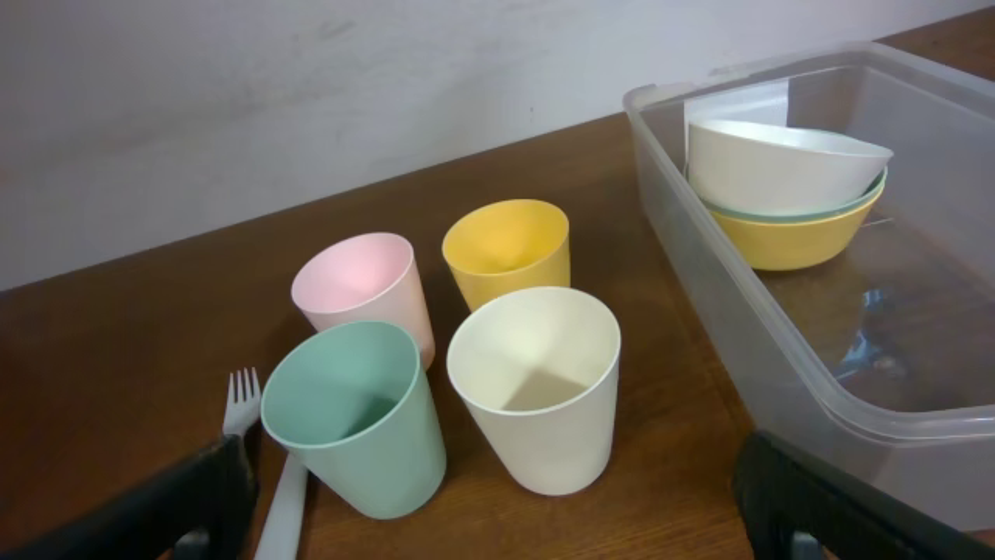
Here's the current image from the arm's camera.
<question>Which vertical direction in the frame gets the yellow cup at (x=506, y=243) over to the green cup at (x=350, y=417)?</question>
<answer>down</answer>
<question>If the green cup at (x=350, y=417) had to go to where the white fork at (x=243, y=381) is, what would the move be in the camera's left/right, up/down and forward/back directions? Report lengths in inches.</question>
<answer>left by 4.2 inches, up by 0.1 inches, forward by 3.4 inches</answer>
<question>Pick the yellow cup at (x=506, y=243) as your reference: is the yellow bowl at (x=782, y=246) to the left or to the right in the frame?</question>
<answer>right</answer>
<question>the move from the pink cup at (x=358, y=285) to the white fork at (x=243, y=381) in camera left/right, up/down, forward/back? Report lengths in inches.</question>
<answer>left by 3.8 inches, down by 2.8 inches, forward by 1.3 inches</answer>
<question>To head to the yellow bowl at (x=782, y=246), should the green cup at (x=350, y=417) move down or up in the image?</question>
<answer>up</answer>
<question>If we drive the gripper forward 7.2 inches, do the fingertips stop short of the point where they'd be even with the yellow cup at (x=506, y=243)?</question>
<answer>yes</answer>
